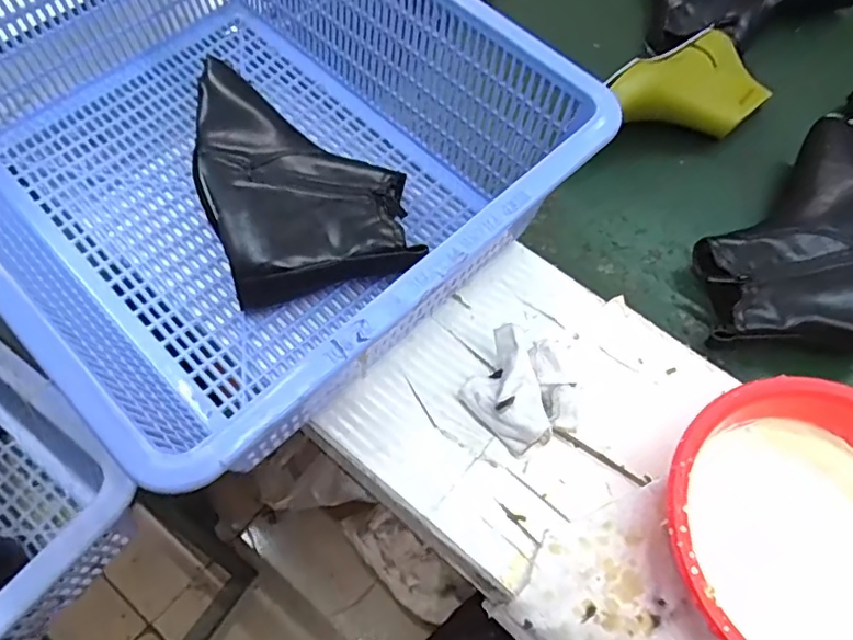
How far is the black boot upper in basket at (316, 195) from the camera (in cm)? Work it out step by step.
Opposite edges: (211, 56), (286, 302)
Real size ≈ 21.6 cm
Apparent size = √((286 - 211)² + (302 - 56)²) = 257 px
Focal length ≈ 630 px
Distance = focal length · real size / apparent size = 630 · 21.6 / 257 = 52.9 cm
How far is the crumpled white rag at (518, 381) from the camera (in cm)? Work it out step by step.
Opposite edges: (479, 376), (575, 431)
Real size ≈ 8.0 cm
Apparent size = √((575 - 479)² + (431 - 376)²) = 111 px
Distance = focal length · real size / apparent size = 630 · 8.0 / 111 = 45.4 cm
